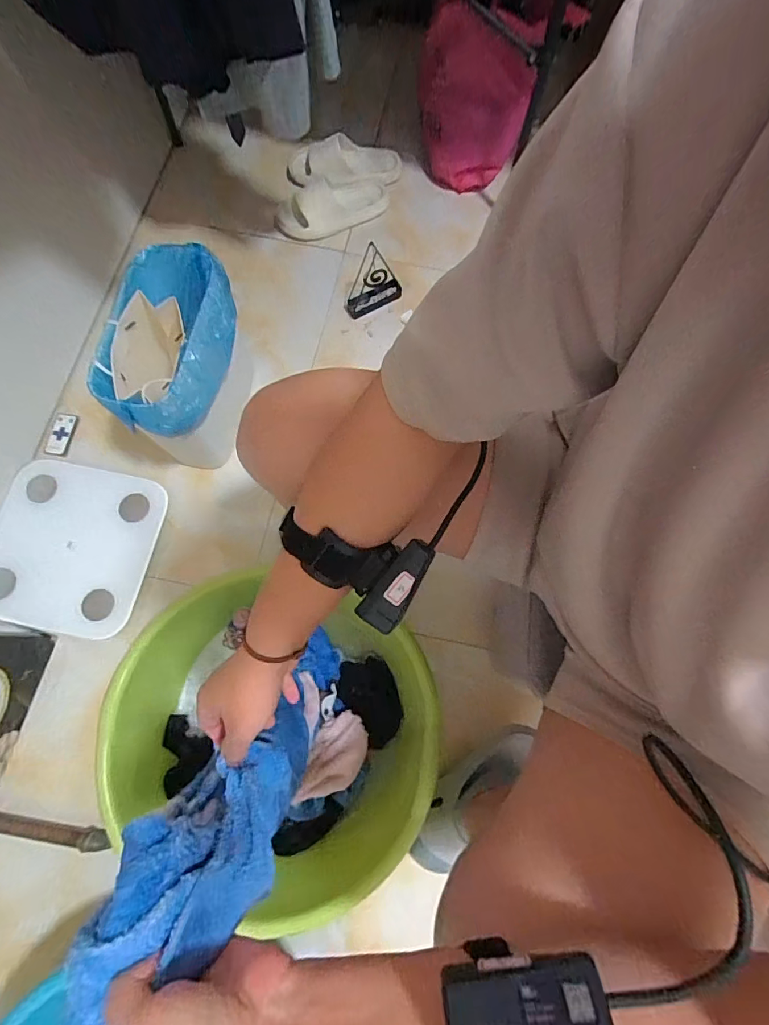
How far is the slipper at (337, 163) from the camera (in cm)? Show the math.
Edge pixels: (289, 161), (401, 161)
Physical span across the view ≈ 26.2 cm
Span in pixels = 401 − 289 = 112 px
Focal length ≈ 450 px
Distance = focal length × physical span ÷ span in pixels = 450 × 26.2 ÷ 112 = 105.3 cm
